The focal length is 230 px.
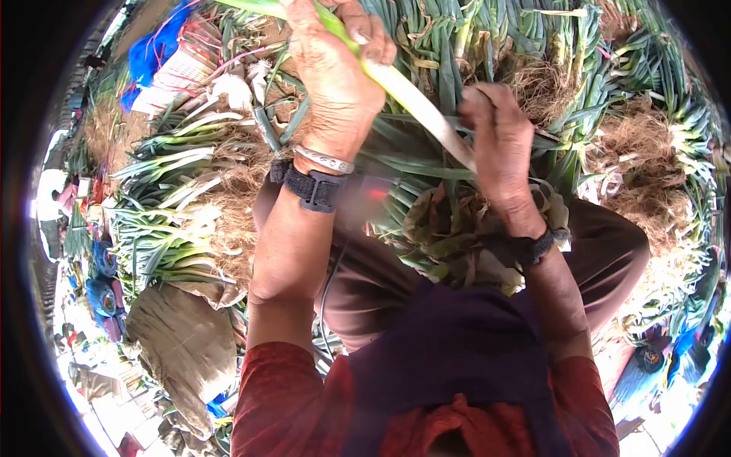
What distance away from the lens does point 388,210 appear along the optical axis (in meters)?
0.589

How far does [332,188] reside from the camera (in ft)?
0.634

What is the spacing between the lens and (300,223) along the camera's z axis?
0.203 meters

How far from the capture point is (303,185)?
0.186m

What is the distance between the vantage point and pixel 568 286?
21.2 centimetres

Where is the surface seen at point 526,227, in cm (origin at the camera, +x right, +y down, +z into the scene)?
(14.0, -0.2, 20.4)

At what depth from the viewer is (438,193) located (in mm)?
525

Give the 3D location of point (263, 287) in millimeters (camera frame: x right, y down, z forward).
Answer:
(-134, 63, 226)

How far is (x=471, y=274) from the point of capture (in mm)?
505

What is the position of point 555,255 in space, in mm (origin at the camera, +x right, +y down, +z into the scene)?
(189, 29, 212)

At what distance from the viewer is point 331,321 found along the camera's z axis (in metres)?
0.329

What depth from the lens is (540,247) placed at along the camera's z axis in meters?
0.210
